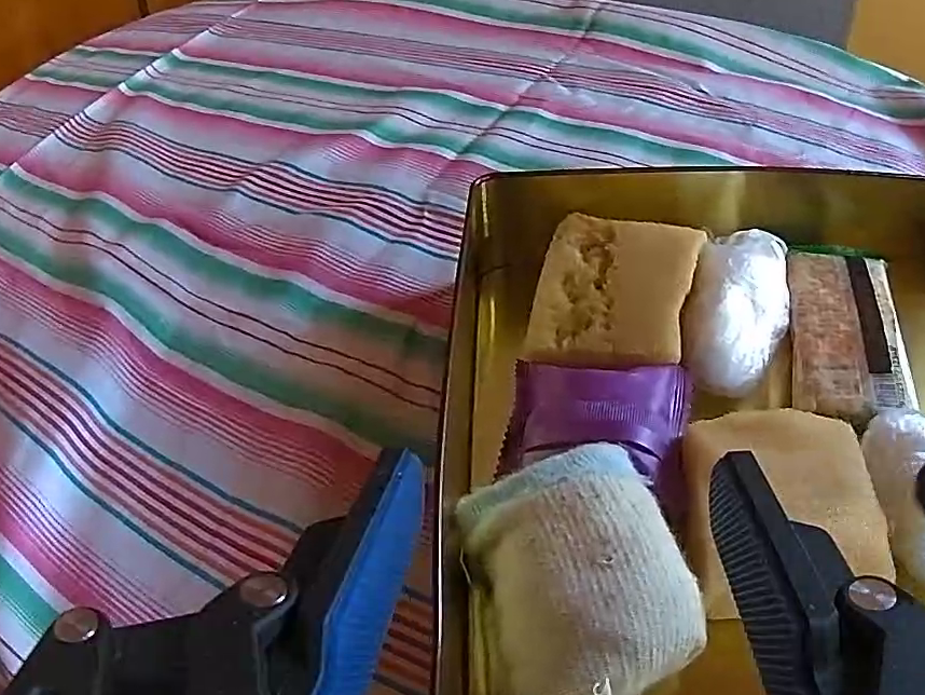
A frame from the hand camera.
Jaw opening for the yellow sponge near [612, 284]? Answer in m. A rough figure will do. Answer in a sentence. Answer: I'd estimate 0.05 meters.
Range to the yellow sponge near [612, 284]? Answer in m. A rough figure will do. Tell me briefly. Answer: Close to 0.25 meters.
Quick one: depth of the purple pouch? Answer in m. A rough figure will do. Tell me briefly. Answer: Somewhere near 0.22 meters.
